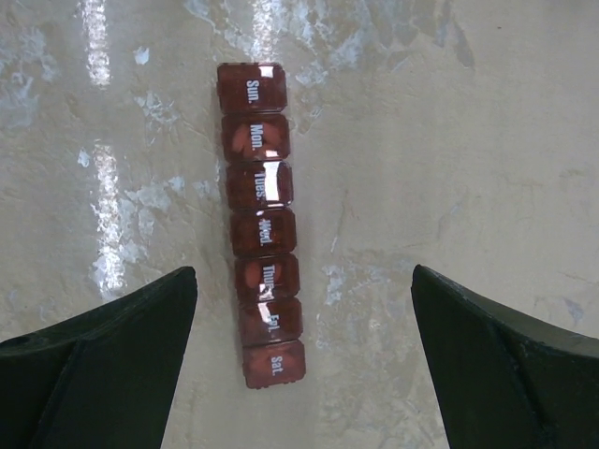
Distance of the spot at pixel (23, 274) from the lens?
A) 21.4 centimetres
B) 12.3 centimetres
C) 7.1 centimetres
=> A
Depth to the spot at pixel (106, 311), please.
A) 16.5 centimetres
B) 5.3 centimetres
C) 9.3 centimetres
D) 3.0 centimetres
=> C
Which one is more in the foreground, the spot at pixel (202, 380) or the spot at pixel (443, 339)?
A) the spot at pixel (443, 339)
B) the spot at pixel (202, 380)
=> A
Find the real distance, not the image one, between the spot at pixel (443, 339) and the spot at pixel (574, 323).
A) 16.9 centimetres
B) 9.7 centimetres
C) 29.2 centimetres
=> C
